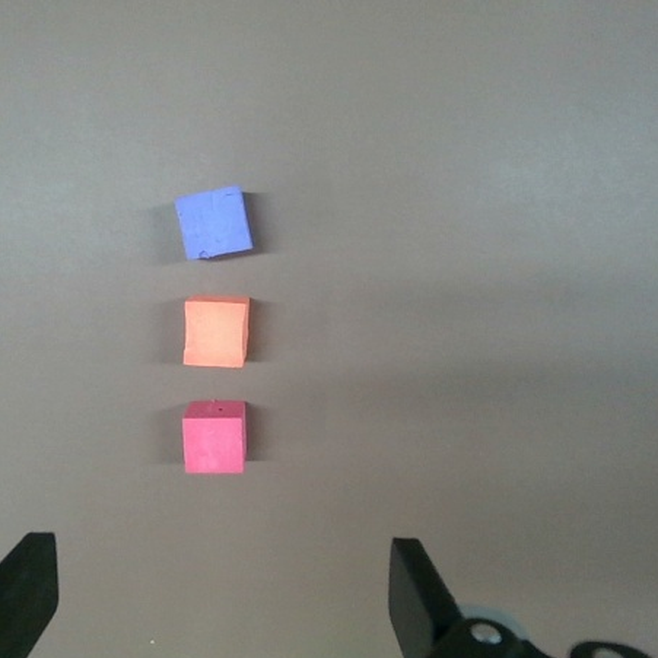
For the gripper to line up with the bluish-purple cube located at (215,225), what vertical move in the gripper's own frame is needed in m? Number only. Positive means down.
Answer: -0.152
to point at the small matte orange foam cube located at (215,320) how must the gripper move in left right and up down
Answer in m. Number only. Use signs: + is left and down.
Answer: [+0.033, -0.063]
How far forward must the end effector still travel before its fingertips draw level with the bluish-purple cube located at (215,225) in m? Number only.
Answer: 0.379
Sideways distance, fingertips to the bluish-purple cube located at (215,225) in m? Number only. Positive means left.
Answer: +0.032
